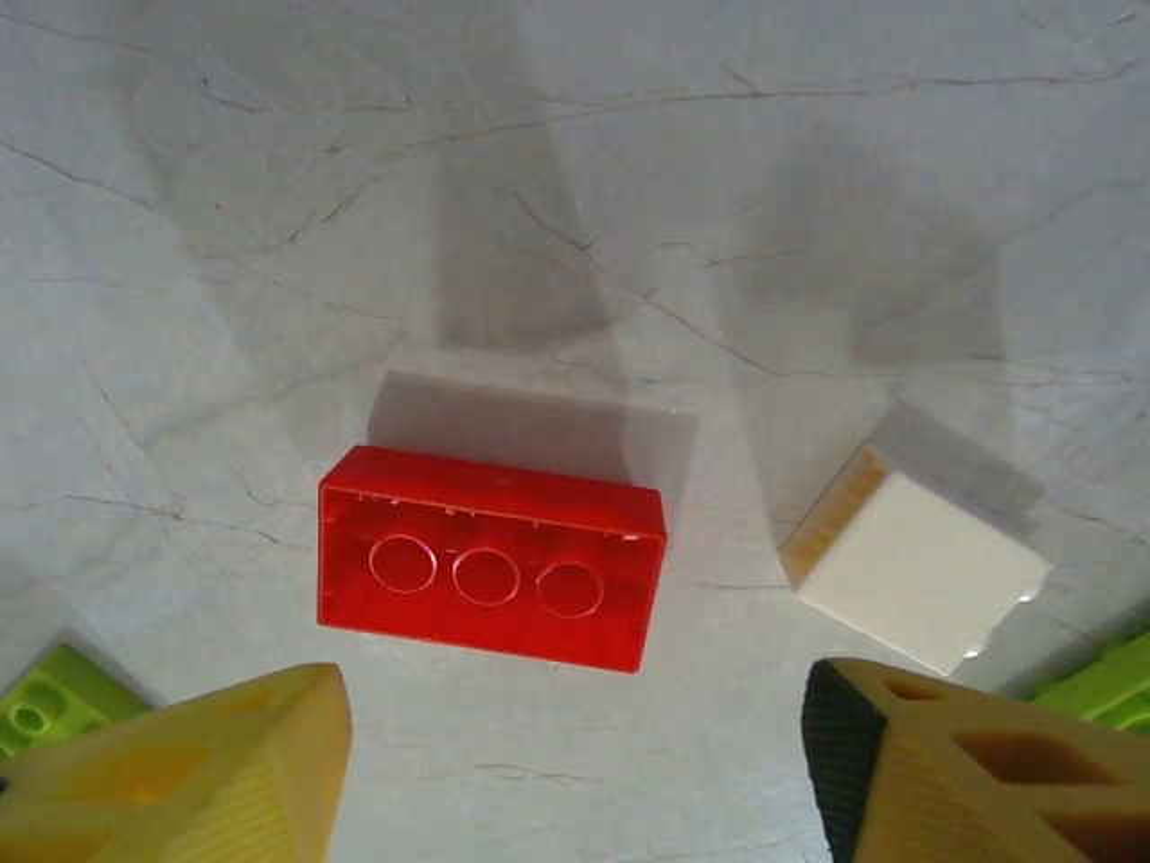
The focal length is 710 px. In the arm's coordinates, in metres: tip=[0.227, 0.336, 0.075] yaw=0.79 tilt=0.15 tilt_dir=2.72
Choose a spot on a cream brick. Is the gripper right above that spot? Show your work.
Cream brick: at (917, 567)
Where the gripper would land: (588, 554)
Gap right in the picture ≈ 0.063 m
Gap up in the picture ≈ -0.005 m
Picture right, in the arm's axes = (cos(yaw), sin(yaw)) = (cos(0.79), sin(0.79)) = (0.704, 0.710)
Picture up, in the arm's axes = (-sin(yaw), cos(yaw)) = (-0.710, 0.704)
Move = gap right * picture right + gap up * picture up = 0.063 * (0.704, 0.710) + (-0.005) * (-0.710, 0.704) = (0.048, 0.041) m
Goal = tip + move = (0.227, 0.336) + (0.048, 0.041) = (0.275, 0.377) m
Distance to move = sqrt(0.048^2 + 0.041^2) = 0.063 m
Lined up (within 0.02 m)? 0.063 >= 0.02, so no
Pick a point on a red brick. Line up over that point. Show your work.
Red brick: at (489, 558)
Where the gripper would land: (588, 554)
Gap right in the picture ≈ -0.019 m
Gap up in the picture ≈ -0.003 m
Picture right, in the arm's axes = (cos(yaw), sin(yaw)) = (cos(0.79), sin(0.79)) = (0.704, 0.710)
Picture up, in the arm's axes = (-sin(yaw), cos(yaw)) = (-0.710, 0.704)
Move = gap right * picture right + gap up * picture up = -0.019 * (0.704, 0.710) + (-0.003) * (-0.710, 0.704) = (-0.011, -0.016) m
Goal = tip + move = (0.227, 0.336) + (-0.011, -0.016) = (0.216, 0.320) m
Distance to move = sqrt((-0.011)^2 + (-0.016)^2) = 0.019 m
Already lined up (within 0.02 m)? 0.019 < 0.02, so yes
